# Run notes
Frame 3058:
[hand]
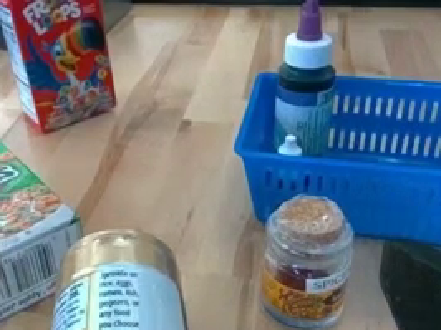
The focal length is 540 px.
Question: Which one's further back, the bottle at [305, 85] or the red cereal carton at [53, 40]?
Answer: The red cereal carton

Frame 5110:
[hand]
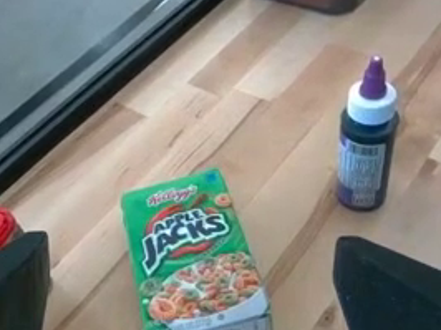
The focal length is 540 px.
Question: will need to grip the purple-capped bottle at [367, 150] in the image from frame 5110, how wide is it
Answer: Around 3.4 cm

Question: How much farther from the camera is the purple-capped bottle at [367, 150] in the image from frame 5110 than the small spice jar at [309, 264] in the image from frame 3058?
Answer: 5.7 cm

